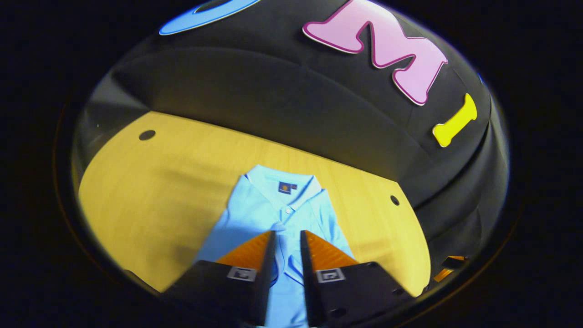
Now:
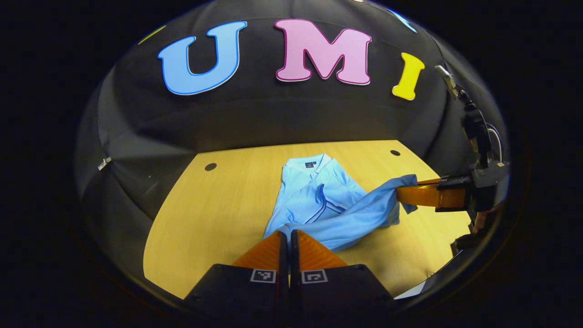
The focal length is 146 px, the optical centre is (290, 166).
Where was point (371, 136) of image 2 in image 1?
[377, 168]
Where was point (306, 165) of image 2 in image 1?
[280, 186]
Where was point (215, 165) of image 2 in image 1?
[153, 134]
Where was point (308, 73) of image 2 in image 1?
[358, 46]
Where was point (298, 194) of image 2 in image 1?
hidden
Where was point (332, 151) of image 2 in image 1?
[324, 175]
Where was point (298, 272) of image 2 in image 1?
on the gripper
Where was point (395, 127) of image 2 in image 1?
[405, 168]
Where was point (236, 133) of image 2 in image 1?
[199, 97]
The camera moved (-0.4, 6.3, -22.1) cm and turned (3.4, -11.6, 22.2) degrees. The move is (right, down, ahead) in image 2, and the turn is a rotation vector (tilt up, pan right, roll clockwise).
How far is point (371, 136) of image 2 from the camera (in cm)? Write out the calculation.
Match in image 1: (377, 168)
Lens distortion: too large to triangulate
Estimated depth ≈ 61.8 cm
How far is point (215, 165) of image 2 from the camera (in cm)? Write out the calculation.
Match in image 1: (153, 134)
Lens distortion: too large to triangulate
Estimated depth ≈ 52.7 cm
